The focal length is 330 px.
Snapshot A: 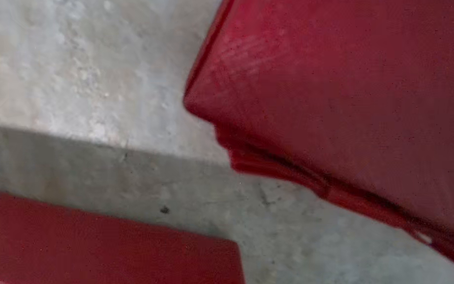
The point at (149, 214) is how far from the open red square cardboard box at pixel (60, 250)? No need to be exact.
~0.03 metres
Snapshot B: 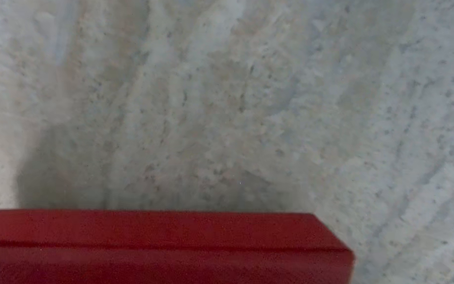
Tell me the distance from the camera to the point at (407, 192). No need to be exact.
~0.11 metres
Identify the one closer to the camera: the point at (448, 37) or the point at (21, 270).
the point at (21, 270)
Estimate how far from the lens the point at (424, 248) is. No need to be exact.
~0.11 metres
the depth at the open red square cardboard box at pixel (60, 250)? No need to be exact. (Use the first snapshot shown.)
~0.07 metres
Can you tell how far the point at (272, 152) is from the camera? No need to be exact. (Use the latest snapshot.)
~0.10 metres
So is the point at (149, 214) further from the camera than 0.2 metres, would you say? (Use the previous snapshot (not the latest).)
no
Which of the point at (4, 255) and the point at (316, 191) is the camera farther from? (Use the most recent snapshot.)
the point at (316, 191)
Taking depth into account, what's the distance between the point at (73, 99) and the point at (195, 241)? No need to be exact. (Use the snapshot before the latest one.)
~0.05 metres
